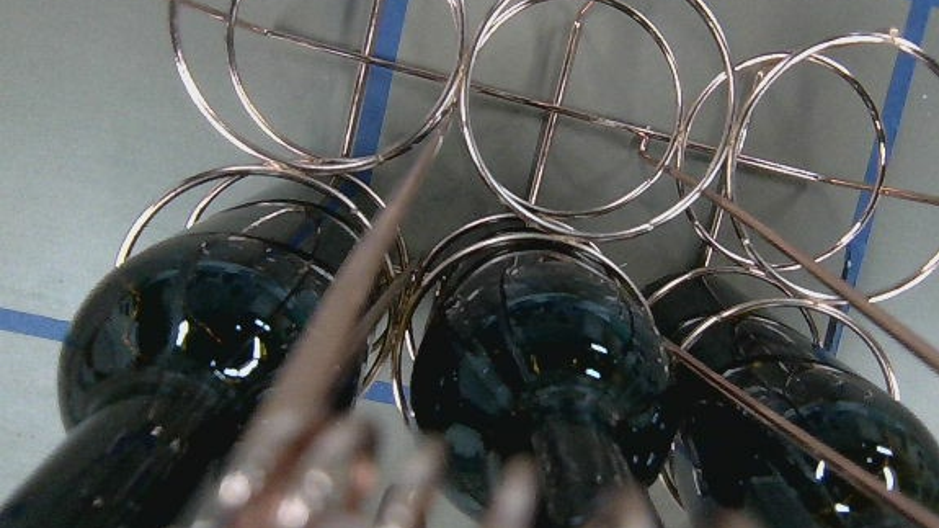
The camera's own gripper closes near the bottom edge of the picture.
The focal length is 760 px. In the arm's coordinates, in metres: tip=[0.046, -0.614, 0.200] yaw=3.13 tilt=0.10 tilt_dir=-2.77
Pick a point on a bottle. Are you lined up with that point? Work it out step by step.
Bottle: at (180, 339)
Where the gripper would land: (512, 329)
Offset right in the image ≈ -0.086 m
Offset up in the image ≈ 0.035 m
Image right, in the arm's axes = (cos(yaw), sin(yaw)) = (cos(3.13), sin(3.13)) = (-1.000, 0.012)
Image up, in the arm's axes = (-sin(yaw), cos(yaw)) = (-0.012, -1.000)
Move = offset right · image right + offset up · image up = -0.086 · (-1.000, 0.012) + 0.035 · (-0.012, -1.000) = (0.086, -0.036) m
New position = tip + move = (0.046, -0.614) + (0.086, -0.036) = (0.132, -0.650) m
Length of the move = √(0.086² + (-0.036)²) = 0.093 m
Lined up (within 0.02 m)? 0.093 ≥ 0.02, so no
